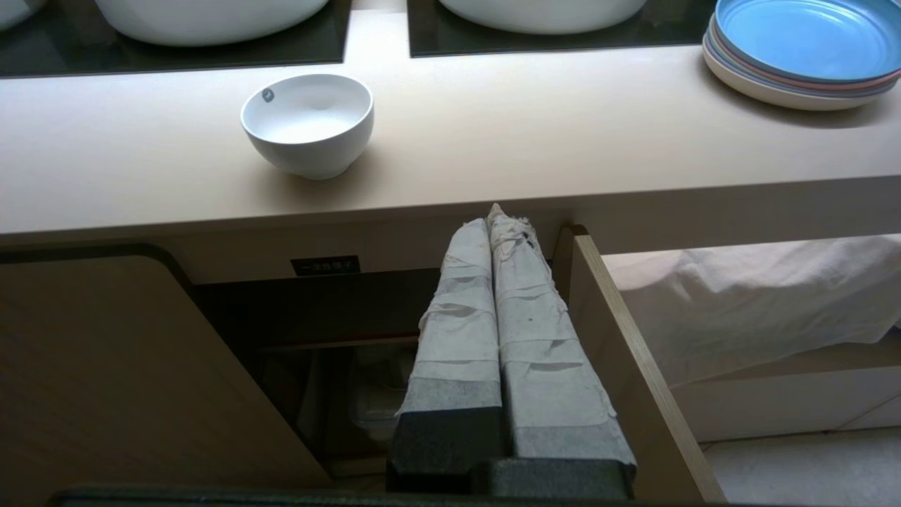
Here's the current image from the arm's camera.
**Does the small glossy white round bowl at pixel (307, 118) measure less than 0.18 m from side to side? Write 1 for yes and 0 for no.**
1

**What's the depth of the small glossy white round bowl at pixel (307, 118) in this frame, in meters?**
Approximately 0.445 m.

